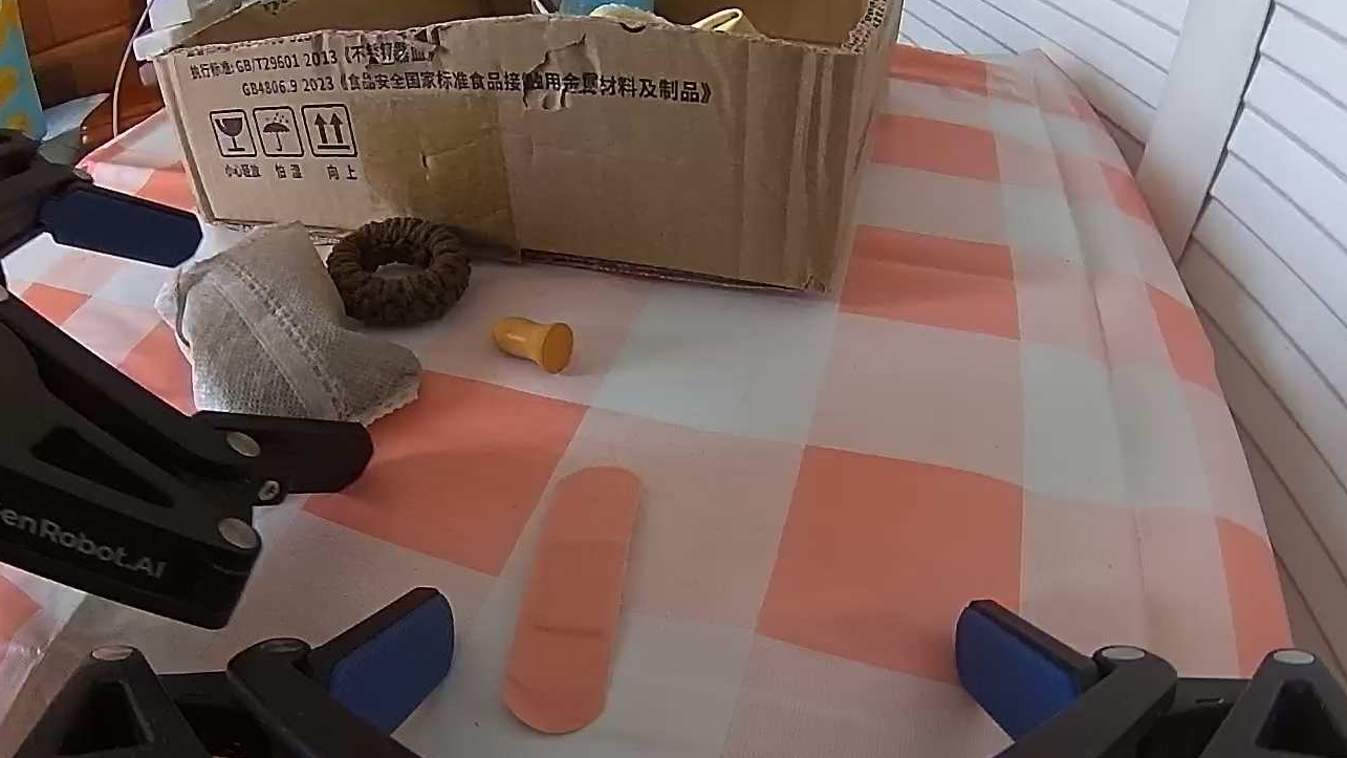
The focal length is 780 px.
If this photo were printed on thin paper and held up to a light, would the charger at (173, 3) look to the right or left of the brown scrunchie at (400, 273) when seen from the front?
left

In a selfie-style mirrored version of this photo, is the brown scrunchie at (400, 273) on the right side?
yes

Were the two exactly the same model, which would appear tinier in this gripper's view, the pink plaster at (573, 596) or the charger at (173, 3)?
the charger

